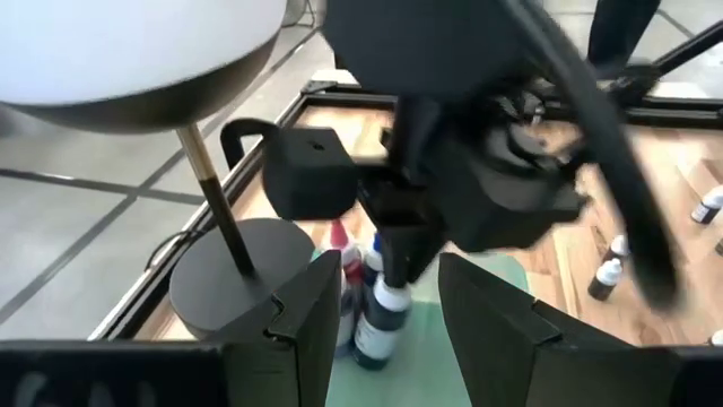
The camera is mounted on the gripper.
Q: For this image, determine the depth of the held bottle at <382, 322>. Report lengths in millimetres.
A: 276
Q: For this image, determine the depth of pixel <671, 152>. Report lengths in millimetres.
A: 541
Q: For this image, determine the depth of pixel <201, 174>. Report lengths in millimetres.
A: 295
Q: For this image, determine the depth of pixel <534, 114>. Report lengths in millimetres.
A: 616
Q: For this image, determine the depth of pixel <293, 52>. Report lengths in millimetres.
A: 3853
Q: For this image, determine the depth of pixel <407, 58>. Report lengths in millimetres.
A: 112
